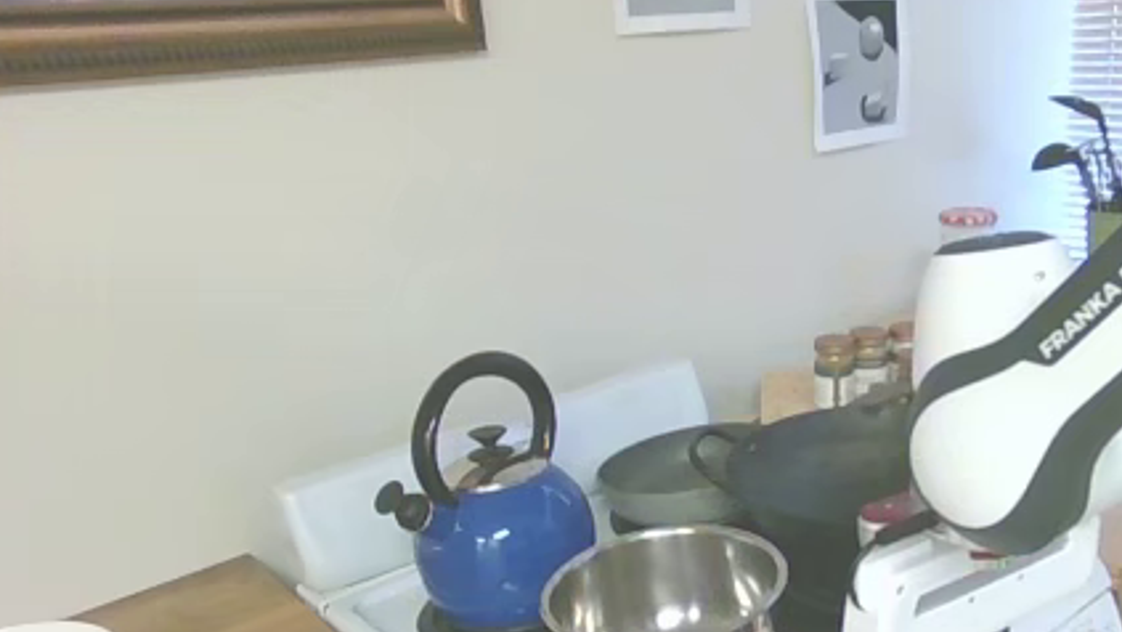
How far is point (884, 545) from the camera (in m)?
0.60
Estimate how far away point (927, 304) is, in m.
0.59
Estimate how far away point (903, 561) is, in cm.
60.8
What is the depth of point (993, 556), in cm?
62.8
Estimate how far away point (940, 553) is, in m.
0.62
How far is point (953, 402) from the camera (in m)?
0.48
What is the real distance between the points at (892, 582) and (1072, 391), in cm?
19.6
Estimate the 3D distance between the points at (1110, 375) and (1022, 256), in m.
0.15
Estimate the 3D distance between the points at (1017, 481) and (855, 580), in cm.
16.3
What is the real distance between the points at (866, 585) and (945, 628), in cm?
6.7
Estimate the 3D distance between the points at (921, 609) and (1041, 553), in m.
0.10
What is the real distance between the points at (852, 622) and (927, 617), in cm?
4.5
